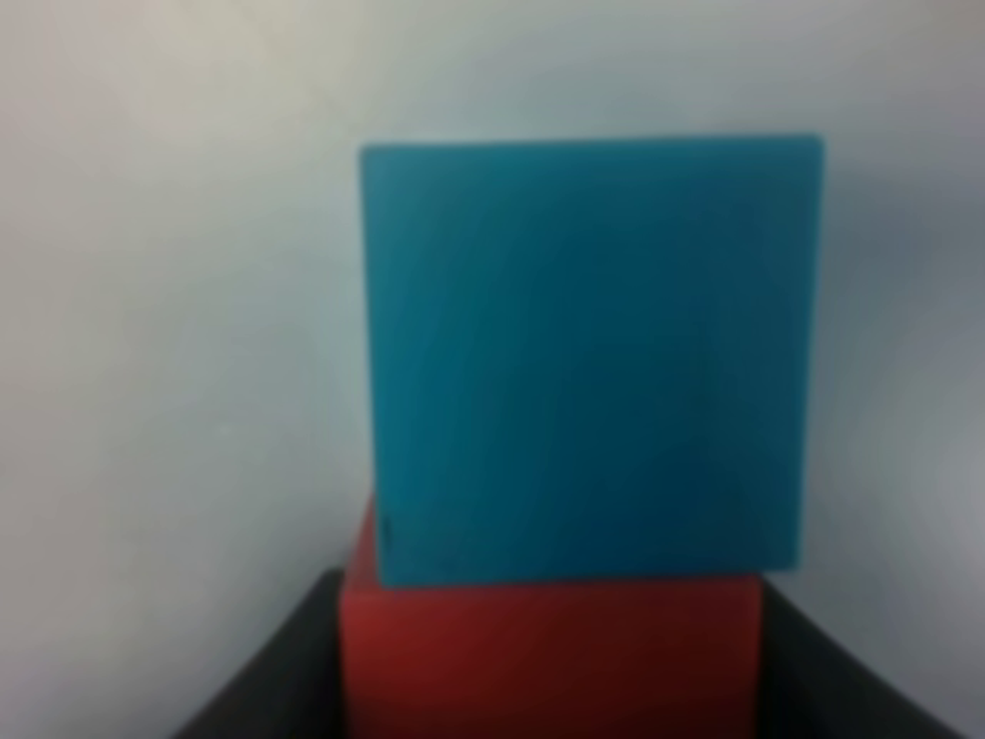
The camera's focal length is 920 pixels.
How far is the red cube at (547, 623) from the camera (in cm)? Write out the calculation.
Actual span: about 4.4 cm
Endpoints: (342, 623), (759, 623)
Span in pixels = 759 - 342 = 417 px
Depth = focal length * actual span / span in pixels = 920 * 4.4 / 417 = 9.7 cm
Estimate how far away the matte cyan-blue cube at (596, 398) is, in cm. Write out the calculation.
Actual span: about 4.3 cm
Endpoints: (591, 144), (601, 576)
Span in pixels = sqrt((601 - 591)^2 + (576 - 144)^2) = 432 px
Depth = focal length * actual span / span in pixels = 920 * 4.3 / 432 = 9.2 cm
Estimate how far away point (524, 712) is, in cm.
9.8
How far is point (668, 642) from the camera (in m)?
0.098
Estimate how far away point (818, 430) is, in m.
0.132
